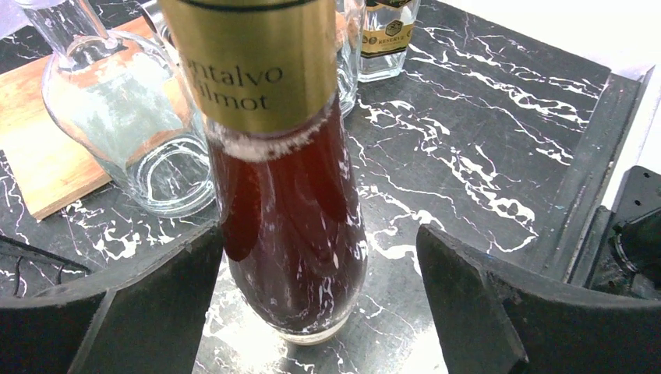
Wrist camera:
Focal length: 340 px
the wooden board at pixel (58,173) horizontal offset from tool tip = 10.8 inches to the left
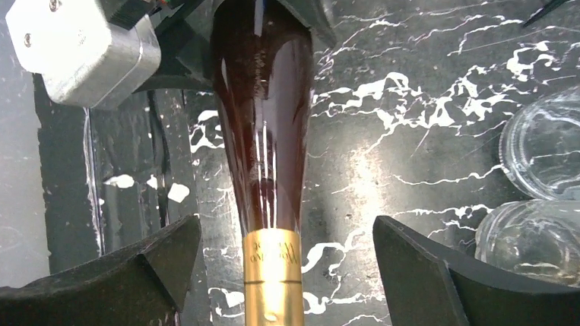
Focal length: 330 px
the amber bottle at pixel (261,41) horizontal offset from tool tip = 0.5 inches to the left
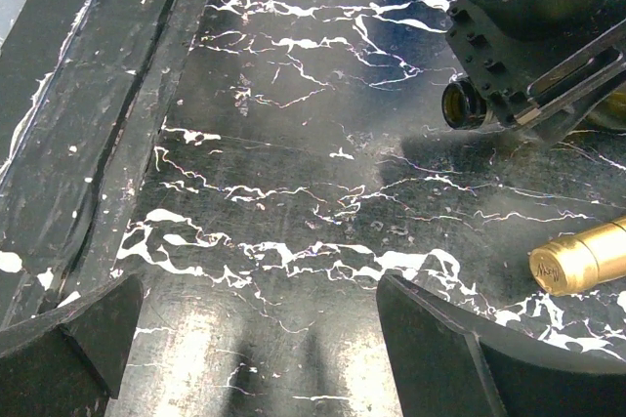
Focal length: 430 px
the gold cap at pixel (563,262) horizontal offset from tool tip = 5.9 inches to the right
